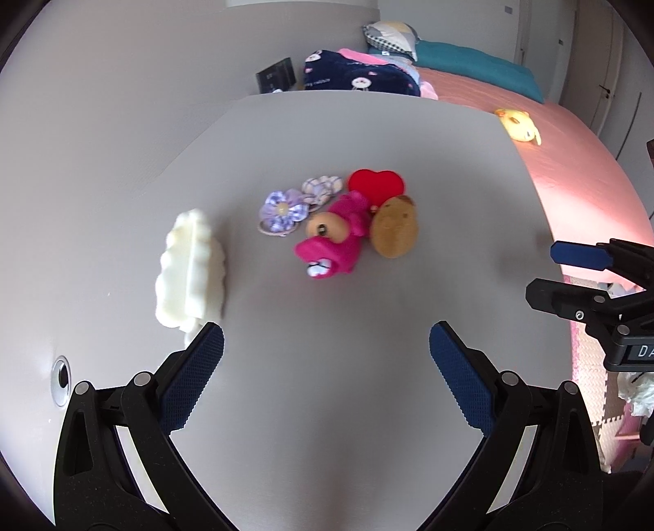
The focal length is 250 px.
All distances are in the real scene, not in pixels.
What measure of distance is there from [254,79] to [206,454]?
23.96 inches

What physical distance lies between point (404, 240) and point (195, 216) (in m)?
0.14

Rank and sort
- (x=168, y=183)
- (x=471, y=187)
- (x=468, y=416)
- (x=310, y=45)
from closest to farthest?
(x=468, y=416) → (x=471, y=187) → (x=168, y=183) → (x=310, y=45)

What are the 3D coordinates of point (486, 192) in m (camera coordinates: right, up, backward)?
(0.159, 0.068, -0.212)

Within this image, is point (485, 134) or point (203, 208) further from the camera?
point (485, 134)

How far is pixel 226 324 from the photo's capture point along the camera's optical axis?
0.535 feet

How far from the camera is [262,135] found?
0.30 meters

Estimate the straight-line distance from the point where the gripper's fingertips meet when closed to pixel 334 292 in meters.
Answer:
0.04

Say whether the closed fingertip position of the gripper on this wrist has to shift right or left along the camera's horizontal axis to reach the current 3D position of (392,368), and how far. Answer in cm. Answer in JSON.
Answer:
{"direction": "right", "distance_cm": 3.9}

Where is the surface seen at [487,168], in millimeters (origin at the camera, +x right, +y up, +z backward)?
(182, 105, -233)

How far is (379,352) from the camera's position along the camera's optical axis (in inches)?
5.68

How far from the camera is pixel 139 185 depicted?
26.3 cm

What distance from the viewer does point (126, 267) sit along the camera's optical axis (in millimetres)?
202

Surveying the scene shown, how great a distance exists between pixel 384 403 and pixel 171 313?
0.448 feet

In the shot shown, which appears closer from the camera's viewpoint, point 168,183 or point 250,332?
point 250,332

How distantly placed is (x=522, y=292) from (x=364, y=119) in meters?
0.29

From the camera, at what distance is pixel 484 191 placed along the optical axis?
0.21 meters

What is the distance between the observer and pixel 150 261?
202mm

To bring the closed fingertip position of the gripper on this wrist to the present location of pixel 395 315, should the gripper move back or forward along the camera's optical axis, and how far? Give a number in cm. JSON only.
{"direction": "forward", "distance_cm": 2.6}

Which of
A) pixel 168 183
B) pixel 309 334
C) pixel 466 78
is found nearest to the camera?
pixel 309 334

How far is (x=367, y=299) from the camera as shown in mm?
165

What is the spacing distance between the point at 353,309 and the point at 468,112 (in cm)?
38.2

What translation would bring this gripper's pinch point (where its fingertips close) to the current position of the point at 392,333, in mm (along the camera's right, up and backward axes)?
(40, -11, -20)

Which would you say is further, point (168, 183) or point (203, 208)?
point (168, 183)

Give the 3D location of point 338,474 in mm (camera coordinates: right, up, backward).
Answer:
(6, -121, -105)

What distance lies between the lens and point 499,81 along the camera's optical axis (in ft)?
3.80

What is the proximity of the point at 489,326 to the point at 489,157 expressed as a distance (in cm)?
22.0
